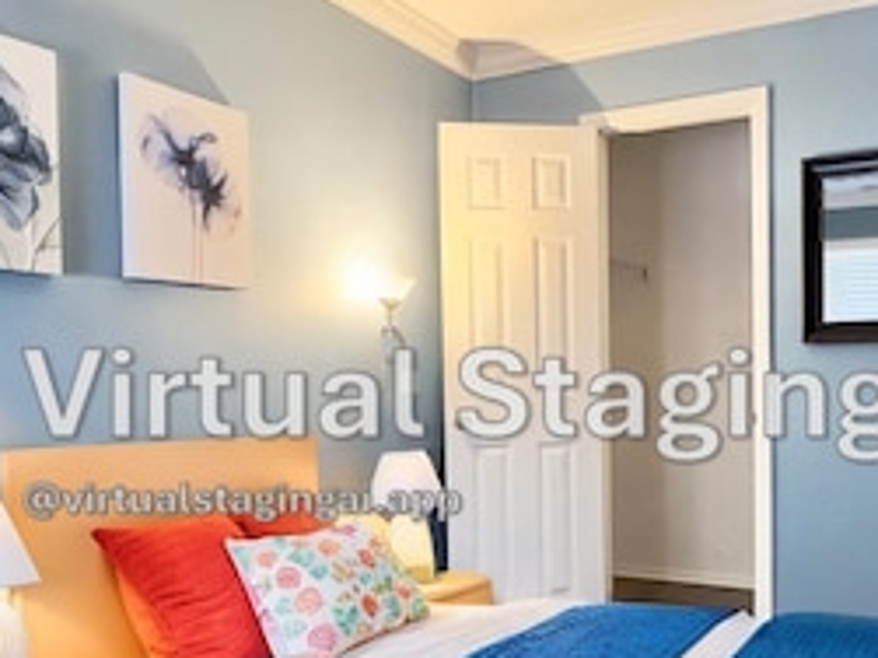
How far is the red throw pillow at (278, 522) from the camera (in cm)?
273.4
